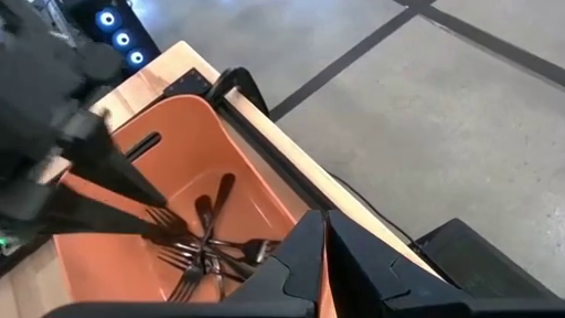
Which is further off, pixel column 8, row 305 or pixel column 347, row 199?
I'd go with pixel column 8, row 305.

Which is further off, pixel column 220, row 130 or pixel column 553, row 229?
I'd go with pixel column 553, row 229.

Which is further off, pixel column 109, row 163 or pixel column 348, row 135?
I'd go with pixel column 348, row 135.

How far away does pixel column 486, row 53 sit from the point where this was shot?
1487 millimetres from the camera.

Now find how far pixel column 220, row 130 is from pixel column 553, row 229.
I get 1151 millimetres.

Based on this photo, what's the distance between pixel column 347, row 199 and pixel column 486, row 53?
It comes to 1435 millimetres.

